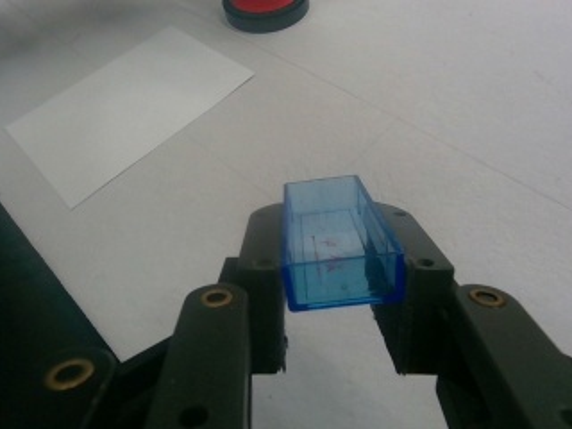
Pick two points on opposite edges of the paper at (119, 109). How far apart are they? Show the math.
Physical span ≈ 14.4 cm
Edge pixels: (40, 167), (205, 47)
Span in the image = sqrt((205 - 40)^2 + (167 - 47)^2) = 204 px
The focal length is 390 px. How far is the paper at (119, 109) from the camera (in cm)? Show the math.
Distance = focal length * physical span / span in the image = 390 * 14.4 / 204 = 27.5 cm
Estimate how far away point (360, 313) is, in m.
0.178
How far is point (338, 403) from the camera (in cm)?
15.9
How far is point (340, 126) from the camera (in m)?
0.239
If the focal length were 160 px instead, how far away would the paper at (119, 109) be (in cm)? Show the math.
Distance = focal length * physical span / span in the image = 160 * 14.4 / 204 = 11.3 cm
